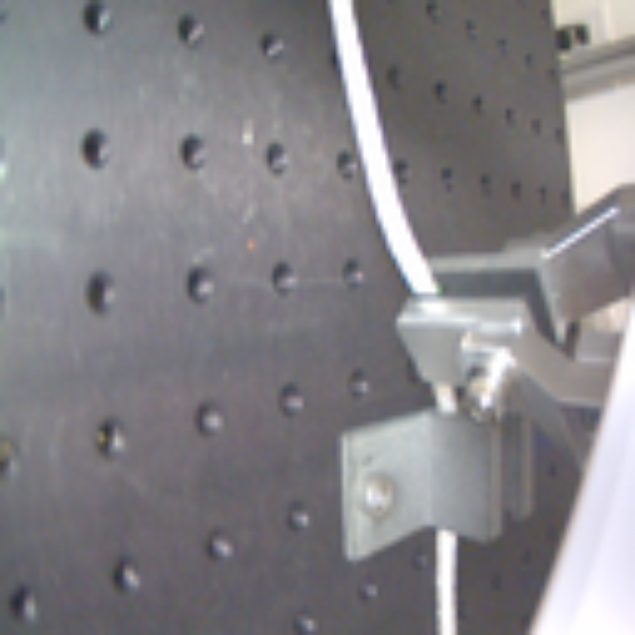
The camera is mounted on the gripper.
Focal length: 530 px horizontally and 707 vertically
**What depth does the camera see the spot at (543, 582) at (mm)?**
roughly 227 mm

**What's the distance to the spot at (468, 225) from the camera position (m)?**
roughly 0.189 m

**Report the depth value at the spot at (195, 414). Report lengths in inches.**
roughly 5.0 in

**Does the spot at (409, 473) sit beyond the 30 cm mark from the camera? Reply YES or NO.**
NO

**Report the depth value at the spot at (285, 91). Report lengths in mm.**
roughly 140 mm

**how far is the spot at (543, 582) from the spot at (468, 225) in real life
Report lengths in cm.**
roughly 13.7 cm

